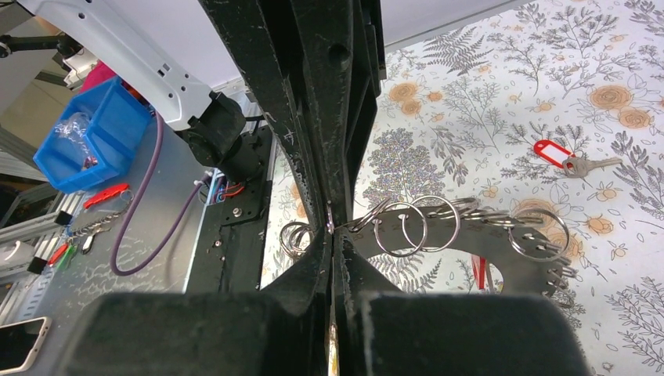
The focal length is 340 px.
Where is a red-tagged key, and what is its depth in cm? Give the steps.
Location: (550, 150)
Opposite edges: (535, 142), (564, 159)
Span in the image = √((564 - 535)² + (159 - 142)²) = 34 px
Physical span ≈ 3.6 cm
Distance from the camera = focal length · physical span / span in the image = 340 · 3.6 / 34 = 36.0 cm
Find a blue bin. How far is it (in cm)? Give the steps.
Location: (120, 117)
Opposite edges: (62, 191), (127, 93)
Span in the image = √((127 - 62)² + (191 - 93)²) = 118 px
Physical span ≈ 26.0 cm
Distance from the camera = focal length · physical span / span in the image = 340 · 26.0 / 118 = 74.9 cm
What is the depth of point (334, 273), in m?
0.094
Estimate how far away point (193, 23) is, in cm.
67.8
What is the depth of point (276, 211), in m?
0.503
